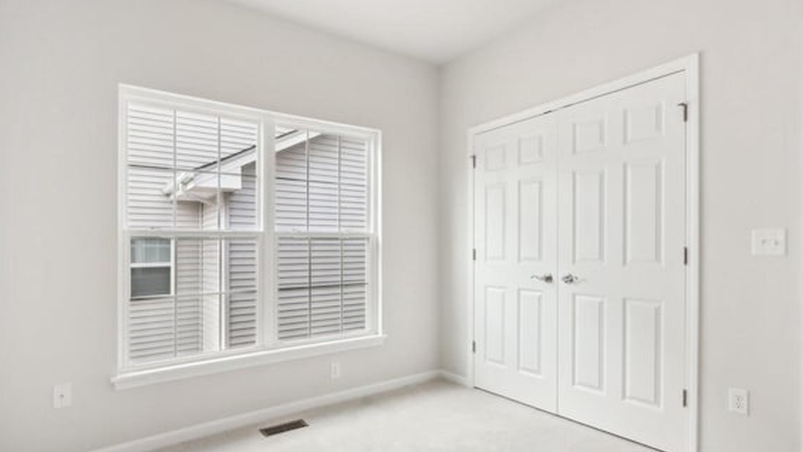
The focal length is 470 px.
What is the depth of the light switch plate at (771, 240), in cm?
222.9
